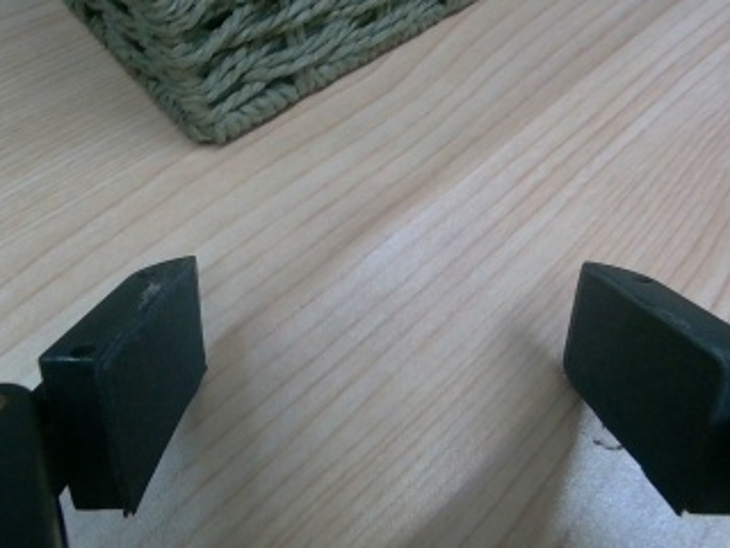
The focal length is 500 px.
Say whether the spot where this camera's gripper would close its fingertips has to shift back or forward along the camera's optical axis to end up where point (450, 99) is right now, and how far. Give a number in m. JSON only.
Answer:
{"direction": "forward", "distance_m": 0.029}

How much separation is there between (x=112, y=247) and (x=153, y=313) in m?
0.056

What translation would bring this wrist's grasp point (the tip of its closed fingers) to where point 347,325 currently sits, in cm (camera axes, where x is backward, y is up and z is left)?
(0.5, -0.4, 0.8)

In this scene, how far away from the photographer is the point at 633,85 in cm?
14.7

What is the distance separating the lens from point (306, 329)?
0.353 ft

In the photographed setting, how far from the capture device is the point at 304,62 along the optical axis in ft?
0.423

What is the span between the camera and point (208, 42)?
107mm

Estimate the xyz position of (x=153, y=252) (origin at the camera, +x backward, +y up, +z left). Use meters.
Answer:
(-0.115, 0.005, 0.050)

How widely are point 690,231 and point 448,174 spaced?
60 millimetres

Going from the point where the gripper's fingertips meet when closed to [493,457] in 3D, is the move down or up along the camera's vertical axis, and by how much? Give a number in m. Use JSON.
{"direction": "down", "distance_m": 0.028}

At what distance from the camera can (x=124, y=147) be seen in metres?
0.130

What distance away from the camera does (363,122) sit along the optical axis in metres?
0.137

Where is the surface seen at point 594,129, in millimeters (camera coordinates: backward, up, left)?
(-139, 40, -63)

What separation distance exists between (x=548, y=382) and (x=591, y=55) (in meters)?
0.106

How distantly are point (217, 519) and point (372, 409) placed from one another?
3.5cm

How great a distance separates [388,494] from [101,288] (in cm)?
7.7

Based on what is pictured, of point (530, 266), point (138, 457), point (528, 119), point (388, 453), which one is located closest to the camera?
point (138, 457)

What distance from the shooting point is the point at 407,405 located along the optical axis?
0.101 metres

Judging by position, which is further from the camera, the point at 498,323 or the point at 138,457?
the point at 498,323

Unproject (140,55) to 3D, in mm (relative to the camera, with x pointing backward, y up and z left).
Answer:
(-121, 55, 56)

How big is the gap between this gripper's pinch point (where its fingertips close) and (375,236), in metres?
0.018

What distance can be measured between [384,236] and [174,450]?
0.065 meters

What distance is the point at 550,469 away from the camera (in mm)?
96

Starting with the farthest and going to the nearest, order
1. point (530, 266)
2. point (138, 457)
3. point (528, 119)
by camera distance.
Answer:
point (528, 119) > point (530, 266) > point (138, 457)

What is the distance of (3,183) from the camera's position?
0.403ft

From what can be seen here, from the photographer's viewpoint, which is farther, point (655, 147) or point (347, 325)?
point (655, 147)

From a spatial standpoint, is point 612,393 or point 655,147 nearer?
point 612,393
